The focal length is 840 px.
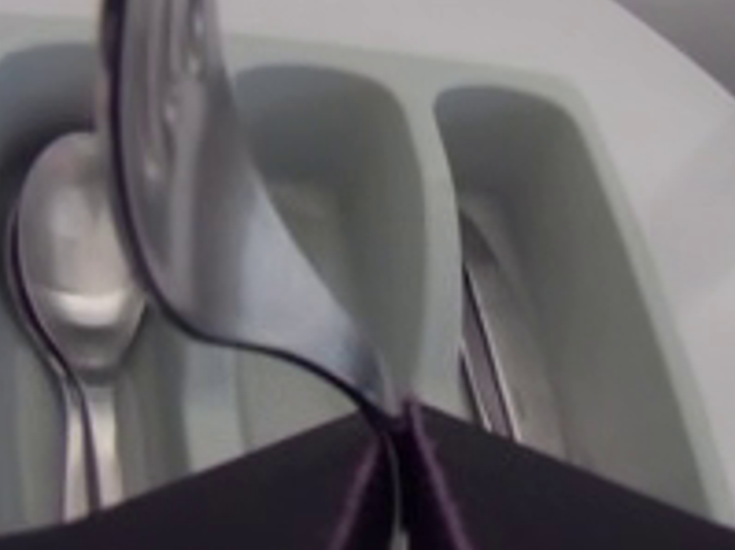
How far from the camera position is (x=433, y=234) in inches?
9.18

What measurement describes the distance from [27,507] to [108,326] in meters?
0.055

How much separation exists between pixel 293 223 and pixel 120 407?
3.21 inches

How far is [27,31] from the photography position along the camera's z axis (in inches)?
8.23

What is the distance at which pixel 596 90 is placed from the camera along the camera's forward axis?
388 mm

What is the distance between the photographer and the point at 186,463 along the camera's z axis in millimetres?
203

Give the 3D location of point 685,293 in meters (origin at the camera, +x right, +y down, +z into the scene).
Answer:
(0.133, 0.009, 0.335)

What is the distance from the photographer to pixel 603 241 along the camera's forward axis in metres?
0.259

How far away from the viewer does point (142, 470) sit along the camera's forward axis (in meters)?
0.215

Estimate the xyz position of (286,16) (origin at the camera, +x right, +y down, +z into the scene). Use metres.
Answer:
(-0.034, -0.106, 0.335)

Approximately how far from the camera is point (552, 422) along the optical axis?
268 mm

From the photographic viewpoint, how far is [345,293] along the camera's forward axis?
25.9cm

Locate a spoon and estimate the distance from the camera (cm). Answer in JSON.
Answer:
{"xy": [79, 263], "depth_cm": 22.2}

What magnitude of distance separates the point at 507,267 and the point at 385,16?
0.134 m

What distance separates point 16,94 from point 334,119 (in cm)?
9.5

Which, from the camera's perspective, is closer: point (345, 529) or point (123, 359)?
point (345, 529)

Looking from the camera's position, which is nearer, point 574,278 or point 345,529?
point 345,529

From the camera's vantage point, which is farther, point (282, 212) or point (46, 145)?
point (282, 212)
